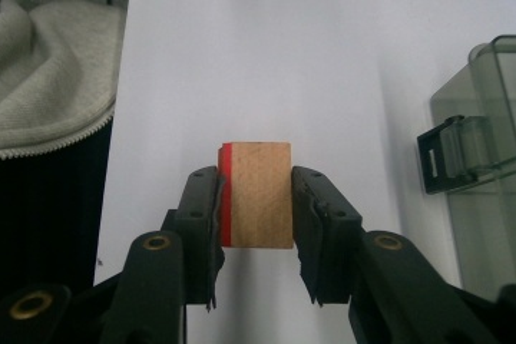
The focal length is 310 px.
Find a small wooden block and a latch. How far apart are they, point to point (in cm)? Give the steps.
Small wooden block: at (255, 195), depth ≈ 8.7 cm
Latch: at (455, 154), depth ≈ 11.9 cm
Difference across the image ≈ 8.1 cm
Depth difference = 11.9 − 8.7 = 3.2 cm
Total distance = √(difference across the image² + depth difference²) = √(8.1² + 3.2²) = 8.7 cm
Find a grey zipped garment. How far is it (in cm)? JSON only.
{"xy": [17, 79], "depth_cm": 19.1}
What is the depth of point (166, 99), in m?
0.158
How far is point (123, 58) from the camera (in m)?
0.166
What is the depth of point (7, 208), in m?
0.162
